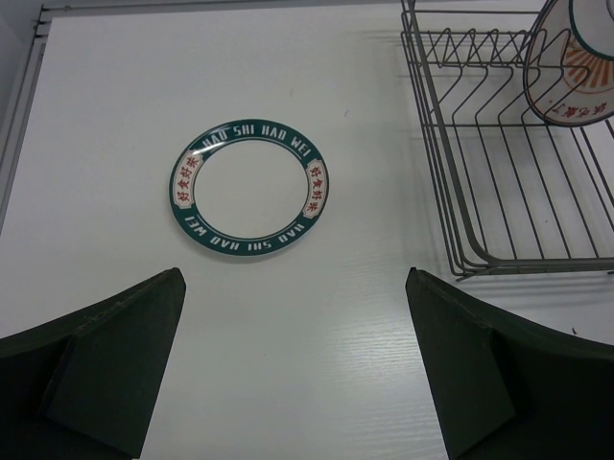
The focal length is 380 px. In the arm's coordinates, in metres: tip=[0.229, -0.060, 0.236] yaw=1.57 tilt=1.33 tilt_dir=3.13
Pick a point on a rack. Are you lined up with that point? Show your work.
Rack: pixel (525, 200)
Spot straight below the gripper: (293, 358)
Error right in the picture ≈ 0.273 m
Error up in the picture ≈ 0.173 m
Picture right, in the arm's axes = (cos(yaw), sin(yaw)) = (cos(1.57), sin(1.57)) = (0.001, 1.000)
Picture up, in the arm's axes = (-sin(yaw), cos(yaw)) = (-1.000, 0.001)
Move = error right · picture right + error up · picture up = 0.273 · (0.001, 1.000) + 0.173 · (-1.000, 0.001) = (-0.173, 0.273) m
Goal = tip + move = (0.229, -0.060) + (-0.173, 0.273) = (0.056, 0.213) m
Length of the move = √((-0.173)² + 0.273²) = 0.323 m
Lined up (within 0.02 m)? 0.323 ≥ 0.02, so no
